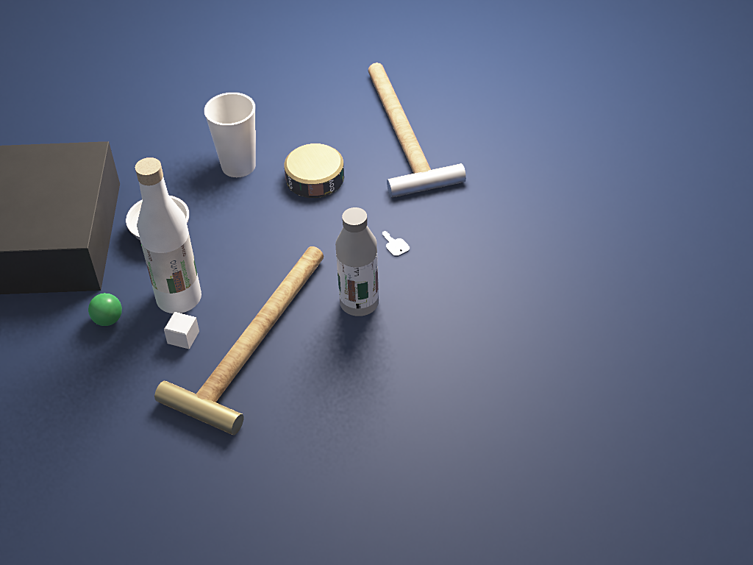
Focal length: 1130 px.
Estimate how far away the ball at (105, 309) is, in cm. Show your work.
True span ~ 4.1 cm
Edge pixels: (88, 309), (121, 309)
Span in the image = 121 - 88 = 33 px
Depth = focal length * true span / span in the image = 1130 * 4.1 / 33 = 140.4 cm
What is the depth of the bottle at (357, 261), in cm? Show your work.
True span ~ 4.9 cm
Edge pixels: (337, 262), (376, 261)
Span in the image = sqrt((376 - 337)**2 + (262 - 261)**2) = 39 px
Depth = focal length * true span / span in the image = 1130 * 4.9 / 39 = 142.0 cm
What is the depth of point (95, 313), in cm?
143.4
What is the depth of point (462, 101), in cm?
174.8
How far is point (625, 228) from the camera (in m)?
1.556
